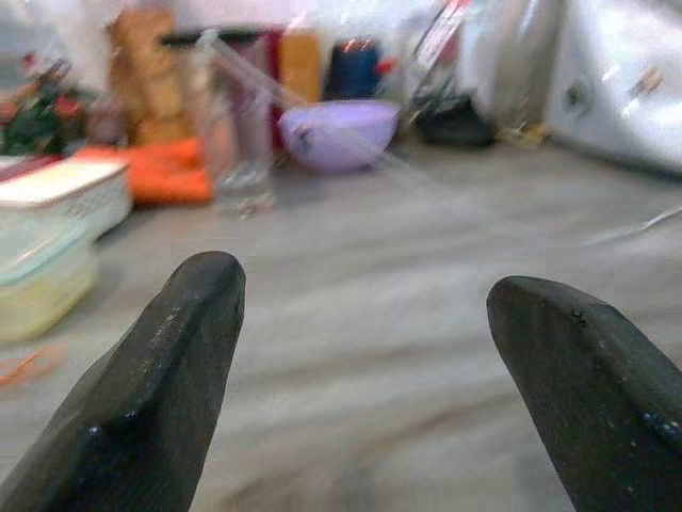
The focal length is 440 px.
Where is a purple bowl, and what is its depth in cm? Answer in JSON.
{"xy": [323, 133], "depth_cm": 48.9}
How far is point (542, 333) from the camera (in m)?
0.083
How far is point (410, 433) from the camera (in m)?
0.195
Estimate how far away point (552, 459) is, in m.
0.078
